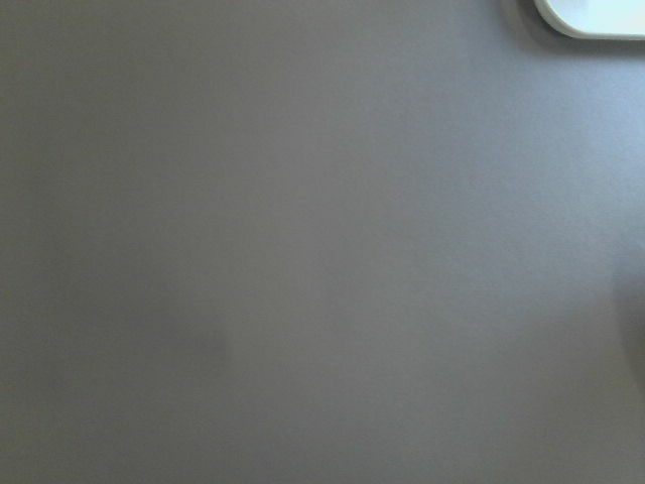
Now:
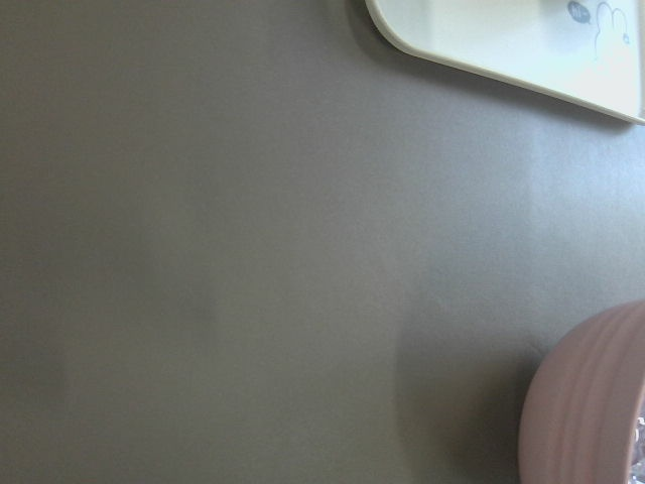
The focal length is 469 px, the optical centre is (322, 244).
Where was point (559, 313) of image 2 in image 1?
out of view
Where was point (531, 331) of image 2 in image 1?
out of view
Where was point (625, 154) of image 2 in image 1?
out of view
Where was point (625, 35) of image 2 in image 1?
out of view
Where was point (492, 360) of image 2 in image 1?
out of view
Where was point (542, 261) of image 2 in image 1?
out of view
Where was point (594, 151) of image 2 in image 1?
out of view
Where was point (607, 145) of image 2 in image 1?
out of view
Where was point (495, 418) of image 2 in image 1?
out of view
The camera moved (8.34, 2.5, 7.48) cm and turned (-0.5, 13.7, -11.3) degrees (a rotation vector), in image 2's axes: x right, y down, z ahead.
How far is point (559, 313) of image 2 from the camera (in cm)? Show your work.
Match in image 1: out of view, so can't triangulate
Depth by eye ~ 33.8 cm
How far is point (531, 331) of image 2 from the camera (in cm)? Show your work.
Match in image 1: out of view, so can't triangulate
Depth by eye ~ 32.4 cm
